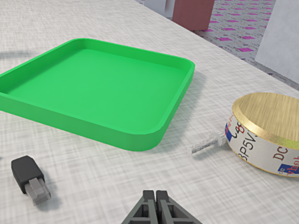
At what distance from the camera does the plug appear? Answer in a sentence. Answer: In this image, the depth of the plug is roughly 17.4 cm.
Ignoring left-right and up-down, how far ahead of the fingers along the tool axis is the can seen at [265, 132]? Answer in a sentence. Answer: The forward offset of the can seen at [265, 132] from the gripper's fingertips along the tool axis is 6.1 cm.
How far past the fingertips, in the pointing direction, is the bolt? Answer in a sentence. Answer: Along the tool axis, the bolt sits beyond the tool tip by 8.8 cm.
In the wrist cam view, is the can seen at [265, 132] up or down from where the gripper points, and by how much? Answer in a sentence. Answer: In the tool frame, the up-or-down offset from the tool line to the can seen at [265, 132] is 3.1 cm up.
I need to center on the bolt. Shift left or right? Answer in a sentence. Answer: With the gripper as reference, the bolt sits to the right.
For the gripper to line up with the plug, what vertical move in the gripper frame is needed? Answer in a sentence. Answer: In the gripper frame, the vertical correction needed to align with the plug is 0.4 cm up.
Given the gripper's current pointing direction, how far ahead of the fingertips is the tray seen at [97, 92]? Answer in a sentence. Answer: Depth-wise, along the approach, the tray lies in front of the fingers by 16.0 cm.
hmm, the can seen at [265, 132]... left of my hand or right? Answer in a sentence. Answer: To grasp the can seen at [265, 132], the jaws have to slide right.
